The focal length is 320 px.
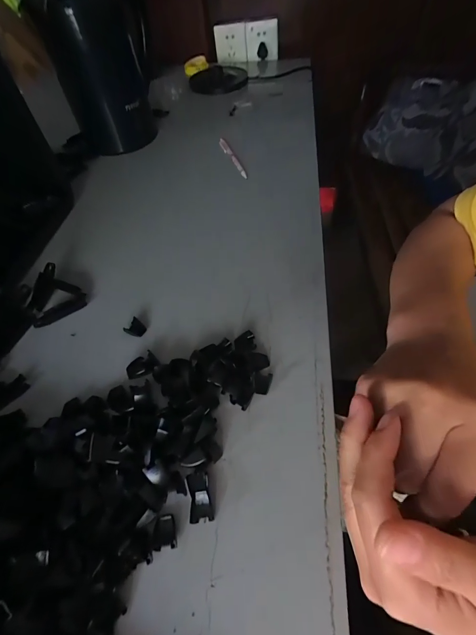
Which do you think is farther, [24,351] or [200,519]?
[24,351]

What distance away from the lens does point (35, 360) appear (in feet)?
1.183

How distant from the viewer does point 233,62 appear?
921mm

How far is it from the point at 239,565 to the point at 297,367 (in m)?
0.174

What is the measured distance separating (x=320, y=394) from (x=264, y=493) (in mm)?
104

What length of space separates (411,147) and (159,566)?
1.060m

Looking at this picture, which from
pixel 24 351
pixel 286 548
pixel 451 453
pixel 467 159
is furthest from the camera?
pixel 467 159

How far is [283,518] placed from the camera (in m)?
0.254

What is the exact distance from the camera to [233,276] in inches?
34.98

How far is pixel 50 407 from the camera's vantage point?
32.3 cm

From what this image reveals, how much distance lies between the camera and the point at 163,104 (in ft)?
2.585

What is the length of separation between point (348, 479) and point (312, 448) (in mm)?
127

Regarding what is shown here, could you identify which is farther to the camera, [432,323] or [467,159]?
[467,159]

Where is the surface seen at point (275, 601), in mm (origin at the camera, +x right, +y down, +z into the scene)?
(27, 201, 226)

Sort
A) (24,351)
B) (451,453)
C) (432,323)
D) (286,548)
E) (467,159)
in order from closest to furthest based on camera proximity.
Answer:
(451,453) → (432,323) → (286,548) → (24,351) → (467,159)

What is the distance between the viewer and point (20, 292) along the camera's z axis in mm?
423

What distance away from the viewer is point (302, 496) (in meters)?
0.261

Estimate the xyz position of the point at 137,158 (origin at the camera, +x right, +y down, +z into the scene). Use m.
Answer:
(-0.214, -0.337, 0.676)

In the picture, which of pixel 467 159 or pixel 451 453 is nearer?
pixel 451 453

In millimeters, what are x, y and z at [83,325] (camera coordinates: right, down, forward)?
(-188, 10, 387)

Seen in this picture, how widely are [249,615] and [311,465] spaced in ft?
0.365

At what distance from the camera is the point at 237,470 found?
0.275 meters

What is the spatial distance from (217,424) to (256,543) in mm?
97
